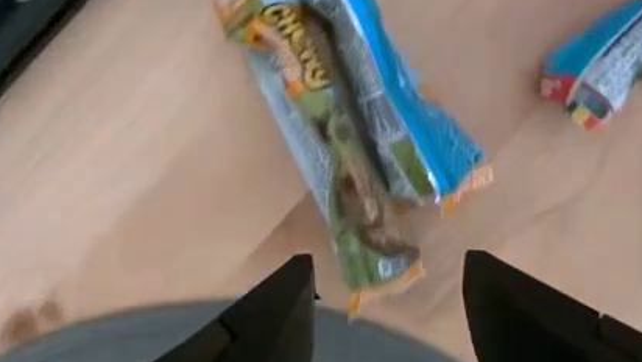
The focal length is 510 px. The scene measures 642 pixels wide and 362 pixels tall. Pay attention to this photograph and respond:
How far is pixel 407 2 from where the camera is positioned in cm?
21.6

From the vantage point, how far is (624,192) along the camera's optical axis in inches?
8.90

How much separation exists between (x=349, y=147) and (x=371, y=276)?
0.053 m

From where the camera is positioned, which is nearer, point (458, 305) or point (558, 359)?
point (558, 359)

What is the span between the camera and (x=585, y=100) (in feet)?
0.627

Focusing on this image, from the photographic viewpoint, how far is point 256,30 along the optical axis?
187 millimetres

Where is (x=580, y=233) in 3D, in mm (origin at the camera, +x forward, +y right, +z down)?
(227, 119, 24)

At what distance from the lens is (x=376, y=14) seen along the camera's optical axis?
0.189 metres

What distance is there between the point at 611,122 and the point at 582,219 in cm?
4.6

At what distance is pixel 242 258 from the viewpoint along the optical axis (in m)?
0.223

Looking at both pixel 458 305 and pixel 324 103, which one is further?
pixel 458 305

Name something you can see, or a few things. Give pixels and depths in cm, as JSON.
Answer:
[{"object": "crinkled green-and-brown granola bar wrapper", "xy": [323, 136], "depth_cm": 19.4}]

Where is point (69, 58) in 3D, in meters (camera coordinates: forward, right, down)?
(0.214, -0.105, -0.051)

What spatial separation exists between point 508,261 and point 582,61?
0.091m

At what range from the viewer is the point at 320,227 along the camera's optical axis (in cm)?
22.2

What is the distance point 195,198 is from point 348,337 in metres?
0.091

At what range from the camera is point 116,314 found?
8.70 inches

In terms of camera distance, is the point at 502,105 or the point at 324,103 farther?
the point at 502,105
